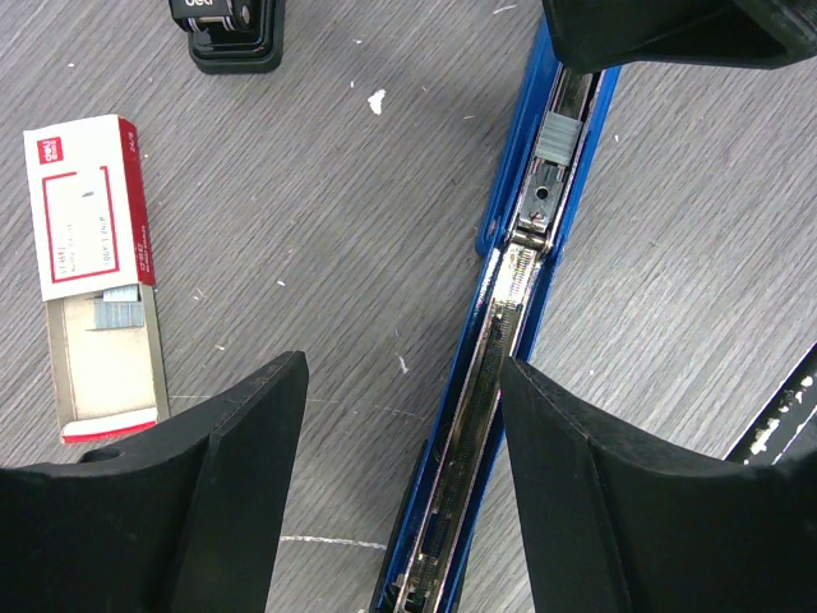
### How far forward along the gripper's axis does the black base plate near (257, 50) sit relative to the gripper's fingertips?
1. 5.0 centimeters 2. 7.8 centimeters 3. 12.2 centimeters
3

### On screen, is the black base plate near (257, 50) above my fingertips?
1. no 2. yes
2

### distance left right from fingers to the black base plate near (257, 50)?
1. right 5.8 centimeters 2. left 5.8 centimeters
2

